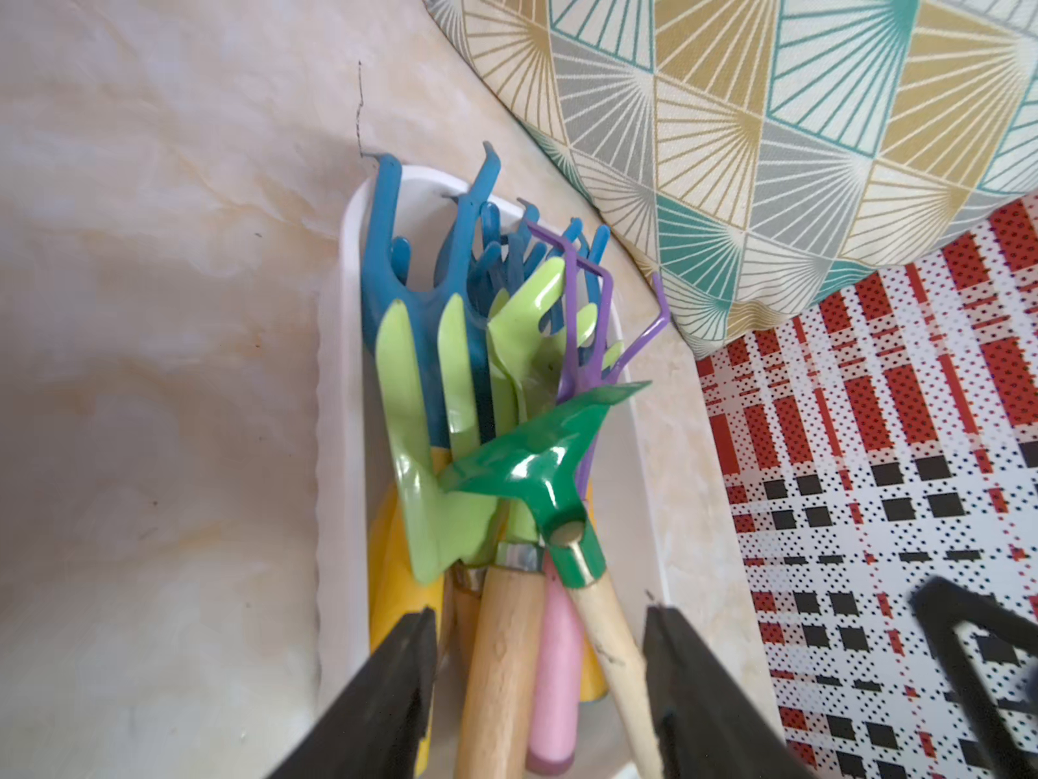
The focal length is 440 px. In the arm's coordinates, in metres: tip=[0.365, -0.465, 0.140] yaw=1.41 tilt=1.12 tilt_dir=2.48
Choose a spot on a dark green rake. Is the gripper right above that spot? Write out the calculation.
Dark green rake: pixel (537, 465)
Going straight down, the gripper lands at: (372, 624)
Gap right in the image: about 0.023 m
Gap up in the image: about 0.044 m
Image right, in the arm's axes = (cos(yaw), sin(yaw)) = (cos(1.41), sin(1.41)) = (0.160, 0.987)
Image up, in the arm's axes = (-sin(yaw), cos(yaw)) = (-0.987, 0.160)
Move = gap right * image right + gap up * image up = 0.023 * (0.160, 0.987) + 0.044 * (-0.987, 0.160) = (-0.040, 0.030) m
New position = tip + move = (0.365, -0.465) + (-0.040, 0.030) = (0.325, -0.435) m
Distance to move = sqrt((-0.040)^2 + 0.030^2) = 0.050 m
Lined up (within 0.02 m)? 0.050 >= 0.02, so no
